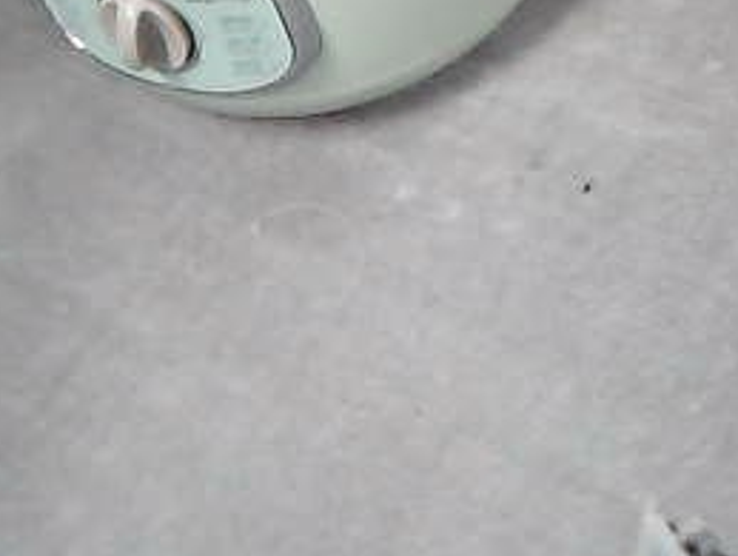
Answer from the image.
### Let me know the depth of the point at (557, 360). Answer in millimeters. Roughly is fine. Tell me briefly.
From the lens, the point at (557, 360) is about 488 millimeters away.

### Let me check the distance from the point at (260, 124) to the point at (180, 335). Answer in millimeters. Roughly is fine. Tell me briefly.
The 3D distance between the point at (260, 124) and the point at (180, 335) comes to 105 millimeters.

### If I drew a straight line from the point at (488, 260) to the point at (363, 52), how long would it be (millimeters)? Roughly is fine. Tell me briefly.
The distance from the point at (488, 260) to the point at (363, 52) is 96 millimeters.

### Taking 270 millimeters as the threshold, is the point at (180, 335) beyond it from the camera? Answer yes or no.
yes

### How far does the point at (488, 260) lie from the point of view of this shot (millimeters)? Roughly is fine. Tell me briefly.
Seen from the camera, the point at (488, 260) lies at a depth of 513 millimeters.

### Compute the norm of the vector from the point at (101, 380) to the point at (557, 360). Answer in millimeters. Roughly is fine. Tell me briefly.
The point at (101, 380) and the point at (557, 360) sit about 181 millimeters from each other.

